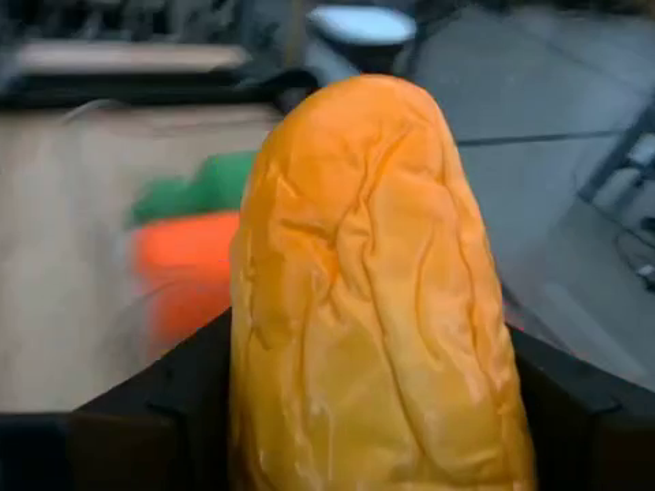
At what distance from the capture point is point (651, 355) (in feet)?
5.240

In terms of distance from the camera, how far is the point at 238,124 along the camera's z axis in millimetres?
518

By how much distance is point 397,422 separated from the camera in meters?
0.064

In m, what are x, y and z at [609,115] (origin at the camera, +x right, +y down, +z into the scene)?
(2.031, -0.941, 3.274)

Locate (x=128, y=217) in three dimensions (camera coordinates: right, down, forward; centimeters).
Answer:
(-16.9, -2.4, 36.9)

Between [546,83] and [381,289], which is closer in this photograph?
[381,289]

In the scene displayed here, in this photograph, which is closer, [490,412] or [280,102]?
[490,412]

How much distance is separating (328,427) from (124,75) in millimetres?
557

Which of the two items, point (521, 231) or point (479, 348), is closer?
point (479, 348)

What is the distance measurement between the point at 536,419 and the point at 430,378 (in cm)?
2.1

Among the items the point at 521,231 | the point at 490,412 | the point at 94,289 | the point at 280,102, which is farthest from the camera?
the point at 521,231

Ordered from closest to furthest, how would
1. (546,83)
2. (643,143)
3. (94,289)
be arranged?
(94,289) < (643,143) < (546,83)

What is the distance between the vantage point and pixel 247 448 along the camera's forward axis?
6.9cm

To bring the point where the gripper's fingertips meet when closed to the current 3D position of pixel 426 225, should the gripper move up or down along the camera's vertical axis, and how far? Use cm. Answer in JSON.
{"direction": "up", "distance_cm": 2.3}

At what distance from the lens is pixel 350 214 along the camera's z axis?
75 mm

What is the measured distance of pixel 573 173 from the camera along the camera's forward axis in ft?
8.202

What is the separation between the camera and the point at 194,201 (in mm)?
321

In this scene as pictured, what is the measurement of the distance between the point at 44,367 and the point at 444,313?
280mm

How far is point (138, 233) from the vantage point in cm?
26.7

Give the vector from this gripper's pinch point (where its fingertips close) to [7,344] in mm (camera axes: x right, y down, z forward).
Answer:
(-207, 43, 157)

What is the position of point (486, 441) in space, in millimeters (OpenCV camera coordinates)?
(23, 28, 64)

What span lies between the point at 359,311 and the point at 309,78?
53.9cm

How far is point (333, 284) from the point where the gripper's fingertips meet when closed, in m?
0.041

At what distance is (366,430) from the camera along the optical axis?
0.209 ft

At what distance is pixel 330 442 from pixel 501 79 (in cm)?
368.7

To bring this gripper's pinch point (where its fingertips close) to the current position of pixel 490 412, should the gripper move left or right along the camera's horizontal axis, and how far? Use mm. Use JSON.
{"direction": "right", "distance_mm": 18}
